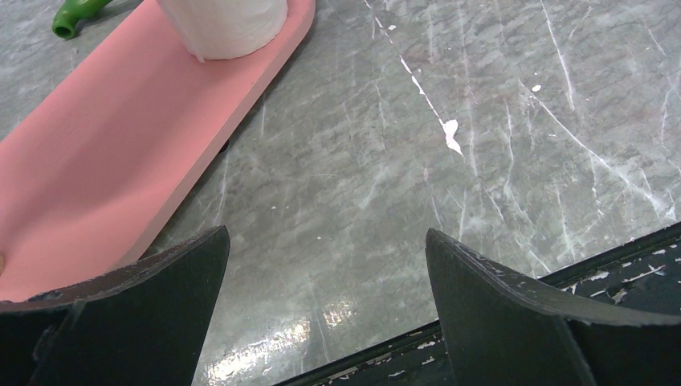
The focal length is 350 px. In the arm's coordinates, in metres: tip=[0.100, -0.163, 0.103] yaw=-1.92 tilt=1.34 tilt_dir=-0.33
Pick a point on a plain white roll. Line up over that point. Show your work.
Plain white roll: at (226, 28)
Spot straight below the gripper: (343, 283)
Gap right in the image ≈ -0.091 m
Gap up in the image ≈ 0.190 m
Image right, in the arm's axes = (cos(yaw), sin(yaw)) = (cos(-1.92), sin(-1.92)) = (-0.342, -0.940)
Image up, in the arm's axes = (-sin(yaw), cos(yaw)) = (0.940, -0.342)
Move = gap right × image right + gap up × image up = -0.091 × (-0.342, -0.940) + 0.190 × (0.940, -0.342) = (0.210, 0.021) m
Target = tip + move = (0.100, -0.163) + (0.210, 0.021) = (0.310, -0.142) m
Distance to move = √(0.210² + 0.021²) = 0.211 m
Lined up before the move (within 0.02 m)? 0.211 ≥ 0.02, so no
